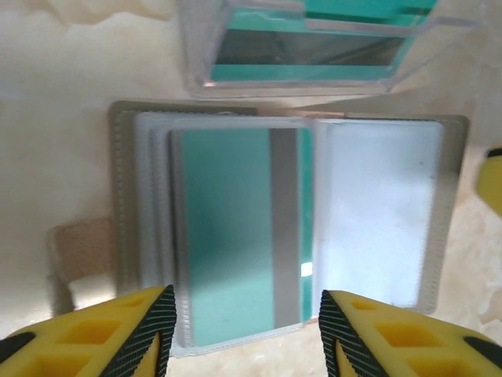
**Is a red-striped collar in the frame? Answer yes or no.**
no

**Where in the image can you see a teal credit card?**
(x=228, y=236)

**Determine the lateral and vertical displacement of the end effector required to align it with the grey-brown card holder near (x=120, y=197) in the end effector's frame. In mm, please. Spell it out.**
left: forty-nine millimetres, up: eighteen millimetres

